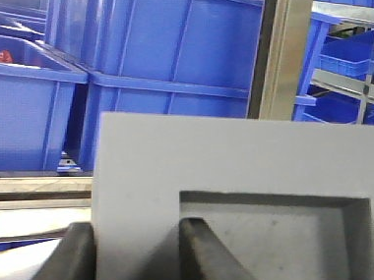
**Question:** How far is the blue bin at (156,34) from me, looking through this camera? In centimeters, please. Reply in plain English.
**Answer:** From the lens, the blue bin at (156,34) is about 76.8 centimetres away.

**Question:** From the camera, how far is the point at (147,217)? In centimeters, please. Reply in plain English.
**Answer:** The camera sees the point at (147,217) at a depth of 11.8 centimetres.

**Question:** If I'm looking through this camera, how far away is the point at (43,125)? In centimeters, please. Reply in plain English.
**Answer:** From where the picture was taken, the point at (43,125) is about 71.8 centimetres away.

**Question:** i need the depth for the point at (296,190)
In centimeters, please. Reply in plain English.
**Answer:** The point at (296,190) lies at roughly 12.9 centimetres from the camera.

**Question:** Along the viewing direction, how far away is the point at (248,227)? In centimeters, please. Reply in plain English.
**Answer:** From where the picture was taken, the point at (248,227) is about 13.1 centimetres away.

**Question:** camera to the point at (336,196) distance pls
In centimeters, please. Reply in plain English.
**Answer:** The point at (336,196) is at a depth of 13.1 centimetres.

